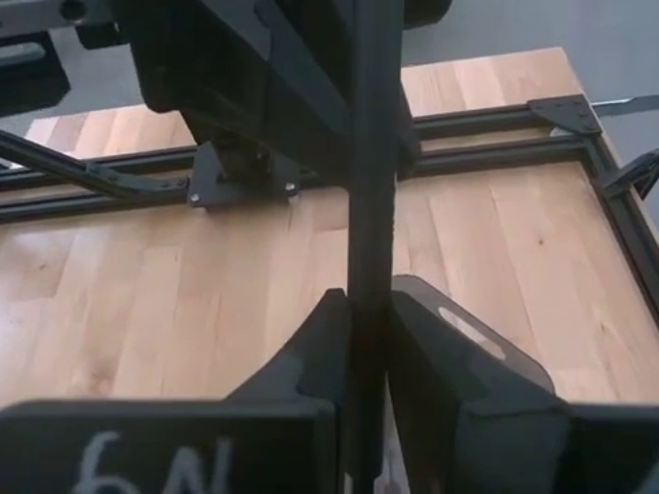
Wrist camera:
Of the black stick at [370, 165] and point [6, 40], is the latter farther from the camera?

yes

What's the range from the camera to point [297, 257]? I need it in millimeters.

That's 458 mm.

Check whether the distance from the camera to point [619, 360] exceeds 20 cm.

yes

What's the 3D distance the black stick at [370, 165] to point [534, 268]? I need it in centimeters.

My estimate is 37 cm.

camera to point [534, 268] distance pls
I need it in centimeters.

Roughly 42 cm from the viewpoint.

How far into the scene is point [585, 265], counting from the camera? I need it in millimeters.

I'd say 412 mm.

